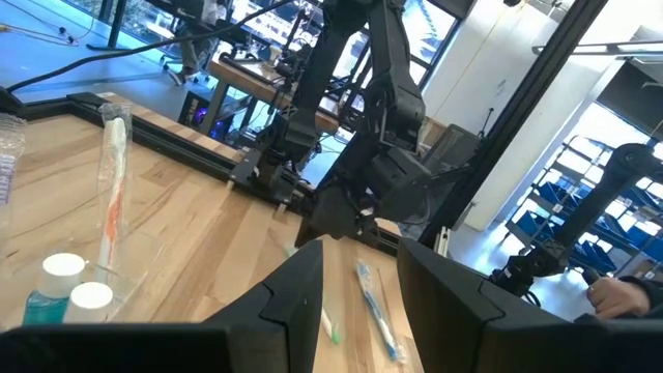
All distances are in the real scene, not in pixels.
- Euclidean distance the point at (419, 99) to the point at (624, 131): 522 cm
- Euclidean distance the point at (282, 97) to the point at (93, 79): 216 cm
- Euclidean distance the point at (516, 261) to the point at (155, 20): 451 cm
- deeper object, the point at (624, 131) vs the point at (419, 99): the point at (624, 131)
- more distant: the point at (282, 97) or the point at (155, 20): the point at (155, 20)
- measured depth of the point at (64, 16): 391 cm
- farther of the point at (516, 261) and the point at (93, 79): the point at (93, 79)
